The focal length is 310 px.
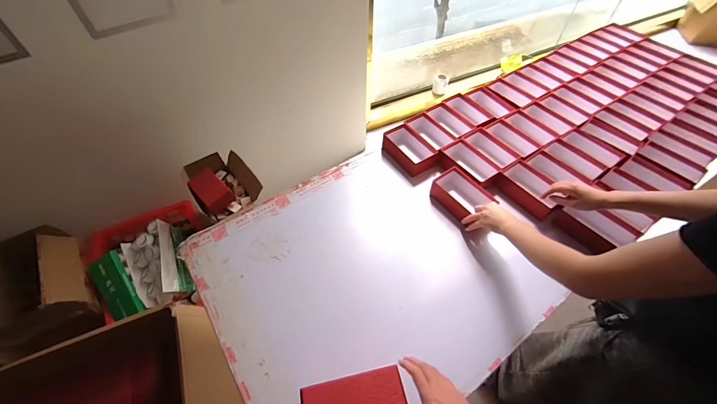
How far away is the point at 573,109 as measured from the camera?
103.8 centimetres

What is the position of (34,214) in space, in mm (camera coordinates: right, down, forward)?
(-1315, 52, 1256)

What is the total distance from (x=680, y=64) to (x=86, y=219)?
2.630 metres

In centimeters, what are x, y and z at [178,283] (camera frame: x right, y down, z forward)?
(-61.7, 27.7, 105.8)

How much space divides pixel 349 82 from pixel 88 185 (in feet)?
4.350

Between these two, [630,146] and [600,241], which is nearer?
[600,241]

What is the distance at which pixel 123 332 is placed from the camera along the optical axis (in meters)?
0.885

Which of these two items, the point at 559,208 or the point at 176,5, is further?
the point at 176,5

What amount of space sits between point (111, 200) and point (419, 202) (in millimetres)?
1530

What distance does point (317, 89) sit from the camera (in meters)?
1.513

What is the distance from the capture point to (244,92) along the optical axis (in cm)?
129.3

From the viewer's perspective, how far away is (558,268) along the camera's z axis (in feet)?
1.693

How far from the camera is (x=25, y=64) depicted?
1103 millimetres

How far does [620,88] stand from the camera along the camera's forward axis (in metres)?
1.129

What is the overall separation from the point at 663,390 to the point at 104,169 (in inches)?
80.02

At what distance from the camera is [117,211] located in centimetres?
155.3

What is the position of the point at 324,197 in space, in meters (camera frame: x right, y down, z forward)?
(-0.096, -0.012, 0.862)

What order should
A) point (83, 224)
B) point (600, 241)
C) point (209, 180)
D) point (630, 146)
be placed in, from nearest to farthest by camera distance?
point (600, 241) < point (630, 146) < point (209, 180) < point (83, 224)

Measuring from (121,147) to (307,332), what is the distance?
1.452 metres

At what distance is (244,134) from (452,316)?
114.9 centimetres

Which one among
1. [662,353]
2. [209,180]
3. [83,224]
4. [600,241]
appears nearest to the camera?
[662,353]

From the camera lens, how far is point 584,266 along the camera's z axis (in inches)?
18.68

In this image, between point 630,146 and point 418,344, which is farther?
point 630,146
